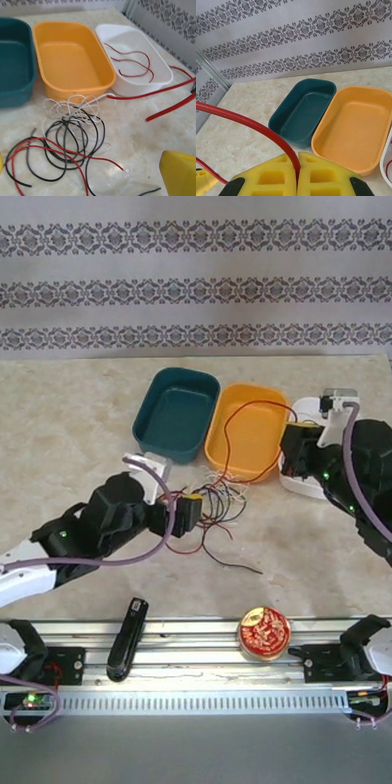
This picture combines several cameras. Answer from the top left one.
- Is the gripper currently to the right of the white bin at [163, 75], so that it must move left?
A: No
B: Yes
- A
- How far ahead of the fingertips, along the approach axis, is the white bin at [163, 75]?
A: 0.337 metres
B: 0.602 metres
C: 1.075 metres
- A
